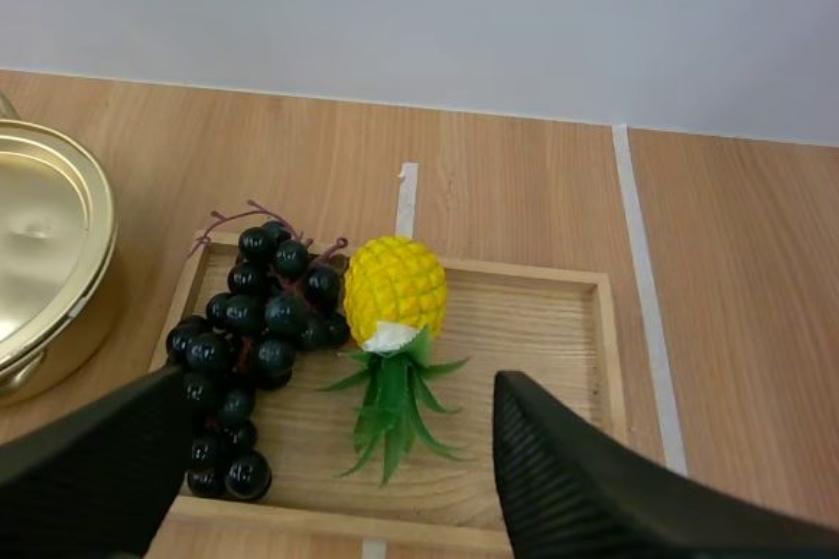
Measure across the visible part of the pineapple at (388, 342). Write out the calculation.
Physical size ~ 10.7 cm
Edges: (365, 246), (412, 442)
Size in the image = sqrt((412 - 365)**2 + (442 - 246)**2) = 202 px
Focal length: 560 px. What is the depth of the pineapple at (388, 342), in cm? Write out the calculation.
Distance from the camera = focal length * physical size / size in the image = 560 * 10.7 / 202 = 29.7 cm
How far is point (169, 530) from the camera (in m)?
0.286
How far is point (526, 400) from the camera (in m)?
0.099
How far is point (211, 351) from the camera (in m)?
0.272
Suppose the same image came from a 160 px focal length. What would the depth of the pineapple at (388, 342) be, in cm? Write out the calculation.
Distance from the camera = focal length * physical size / size in the image = 160 * 10.7 / 202 = 8.5 cm
